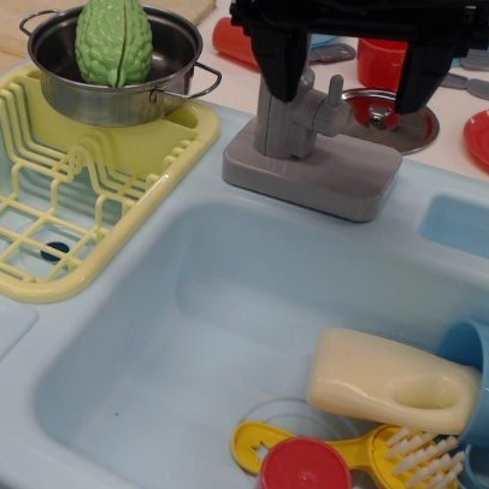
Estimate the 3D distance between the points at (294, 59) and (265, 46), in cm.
2.4
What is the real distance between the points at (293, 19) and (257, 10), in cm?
1.6
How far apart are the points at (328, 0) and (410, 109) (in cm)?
6.9
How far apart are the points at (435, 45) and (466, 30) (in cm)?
1.4
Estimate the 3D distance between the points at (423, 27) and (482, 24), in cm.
2.1
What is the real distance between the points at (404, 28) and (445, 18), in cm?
1.6
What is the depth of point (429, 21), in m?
0.282
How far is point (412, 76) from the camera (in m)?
0.295
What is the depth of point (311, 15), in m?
0.295
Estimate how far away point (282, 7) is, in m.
0.296
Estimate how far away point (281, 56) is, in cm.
30.7
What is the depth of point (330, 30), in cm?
29.9
